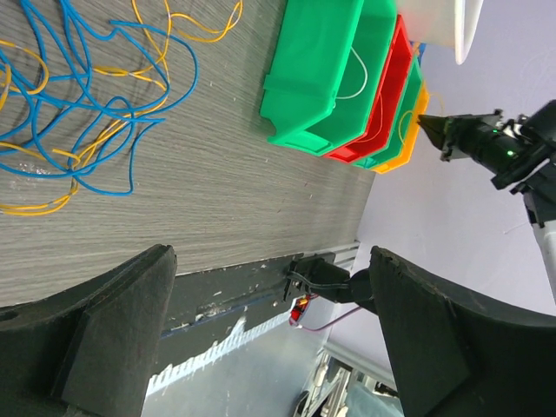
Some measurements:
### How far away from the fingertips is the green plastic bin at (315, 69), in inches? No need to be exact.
~9 in

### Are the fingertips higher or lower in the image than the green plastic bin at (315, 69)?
lower

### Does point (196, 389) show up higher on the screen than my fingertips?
no

